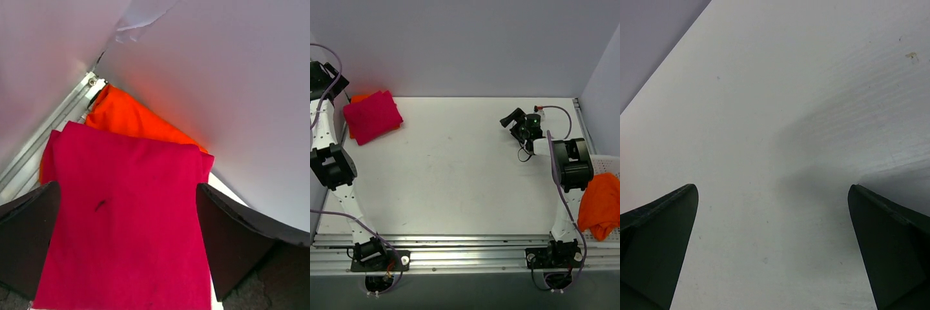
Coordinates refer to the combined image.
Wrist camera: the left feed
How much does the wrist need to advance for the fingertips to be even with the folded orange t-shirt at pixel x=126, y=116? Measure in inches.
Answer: 7.5 inches.
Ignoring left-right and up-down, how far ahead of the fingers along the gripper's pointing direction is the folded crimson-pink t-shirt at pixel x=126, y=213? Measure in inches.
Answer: 2.6 inches.
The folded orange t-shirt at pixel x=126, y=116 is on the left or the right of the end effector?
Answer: Left.
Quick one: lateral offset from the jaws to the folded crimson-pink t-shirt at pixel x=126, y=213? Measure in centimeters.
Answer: Left: 1.0 centimeters.
